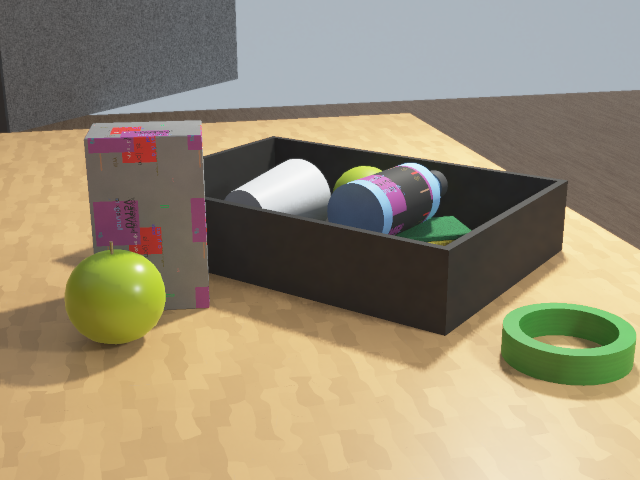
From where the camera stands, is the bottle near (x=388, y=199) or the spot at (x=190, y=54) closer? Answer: The bottle near (x=388, y=199) is in front.
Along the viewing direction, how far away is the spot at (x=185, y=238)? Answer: Its depth is about 794mm.
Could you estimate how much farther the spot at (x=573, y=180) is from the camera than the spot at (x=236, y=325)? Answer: Close to 3003mm.
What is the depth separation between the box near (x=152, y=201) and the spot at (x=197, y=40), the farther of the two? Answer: 5139mm, approximately.
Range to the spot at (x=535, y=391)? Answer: The camera is 668mm from the spot at (x=535, y=391).
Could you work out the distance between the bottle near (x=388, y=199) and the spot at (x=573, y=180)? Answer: 3119mm or so.
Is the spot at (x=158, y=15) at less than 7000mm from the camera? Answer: yes
